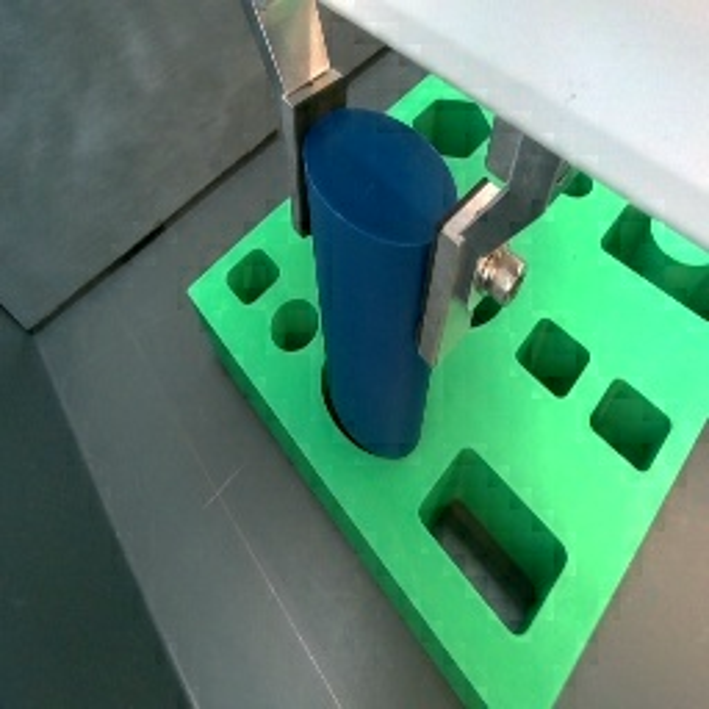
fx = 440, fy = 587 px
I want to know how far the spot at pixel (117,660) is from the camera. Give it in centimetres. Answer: The distance between the lens and the spot at pixel (117,660) is 19.0 cm.
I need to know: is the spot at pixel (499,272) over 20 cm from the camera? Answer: No
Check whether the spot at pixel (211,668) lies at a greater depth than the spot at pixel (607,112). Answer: Yes
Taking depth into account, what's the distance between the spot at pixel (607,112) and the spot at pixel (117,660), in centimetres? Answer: Taking depth into account, the spot at pixel (607,112) and the spot at pixel (117,660) are 22.8 cm apart.
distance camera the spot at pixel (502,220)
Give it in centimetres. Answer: Relative to the camera, the spot at pixel (502,220) sits at a depth of 11.2 cm.
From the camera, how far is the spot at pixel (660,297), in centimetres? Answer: In this image, the depth of the spot at pixel (660,297) is roughly 21.8 cm.
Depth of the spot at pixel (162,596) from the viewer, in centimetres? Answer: In camera coordinates, the spot at pixel (162,596) has a depth of 23.0 cm.
